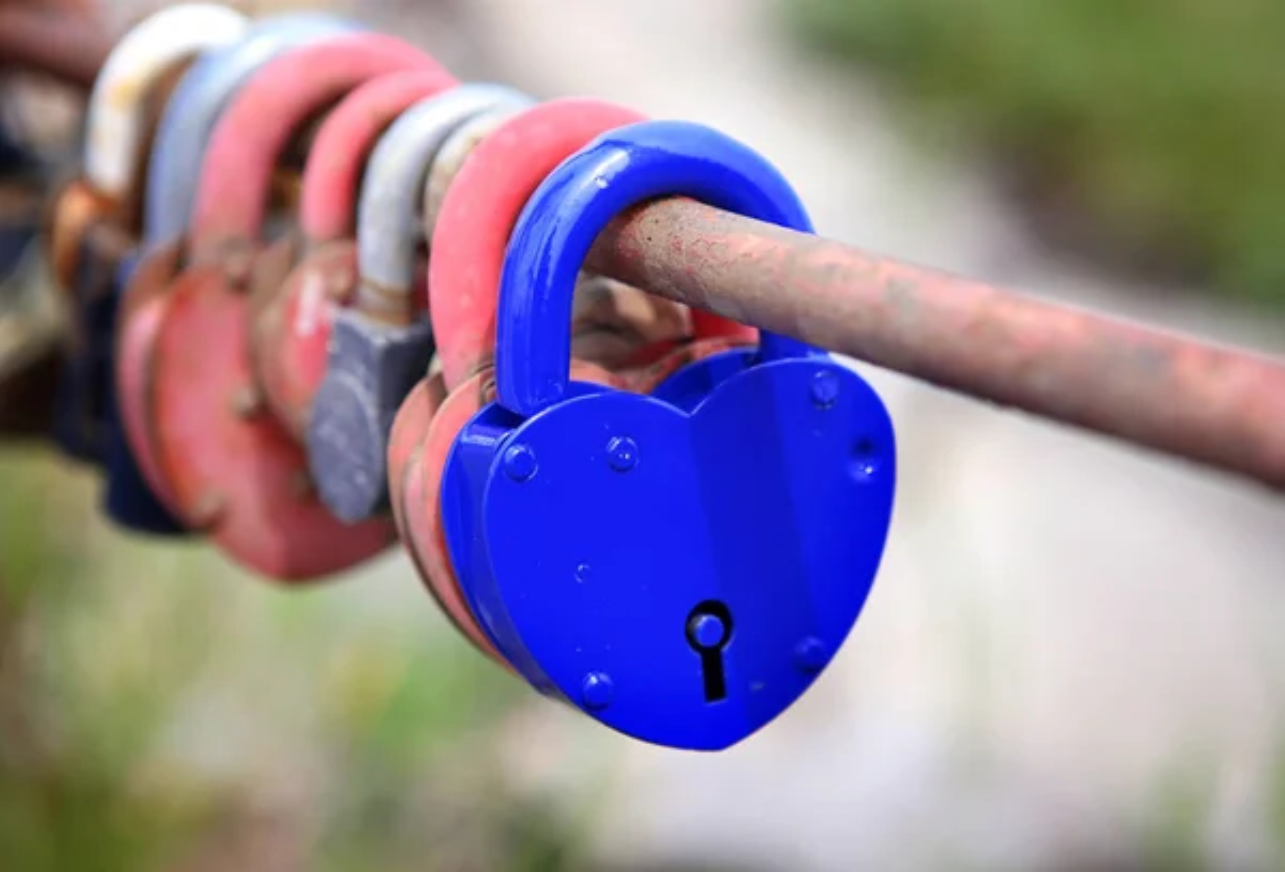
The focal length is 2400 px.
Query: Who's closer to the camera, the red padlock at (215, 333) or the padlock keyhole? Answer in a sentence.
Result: From the camera's viewpoint, the closer of the red padlock at (215, 333) and the padlock keyhole is the padlock keyhole.
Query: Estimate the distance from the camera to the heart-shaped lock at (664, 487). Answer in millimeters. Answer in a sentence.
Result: The picture puts the heart-shaped lock at (664, 487) at a depth of 477 mm.
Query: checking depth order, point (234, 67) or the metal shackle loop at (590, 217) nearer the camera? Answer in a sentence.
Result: Point (234, 67) and the metal shackle loop at (590, 217) differ in depth, and the closer of them is the metal shackle loop at (590, 217).
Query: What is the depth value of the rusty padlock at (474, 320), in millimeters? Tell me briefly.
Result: The rusty padlock at (474, 320) sits 495 mm from the camera.
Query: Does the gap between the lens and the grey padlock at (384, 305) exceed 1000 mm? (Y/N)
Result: N
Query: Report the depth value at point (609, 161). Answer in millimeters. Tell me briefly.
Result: Along the camera's viewing axis, point (609, 161) is 458 mm out.
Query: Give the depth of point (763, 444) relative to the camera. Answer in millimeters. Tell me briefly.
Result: The depth of point (763, 444) is 484 mm.
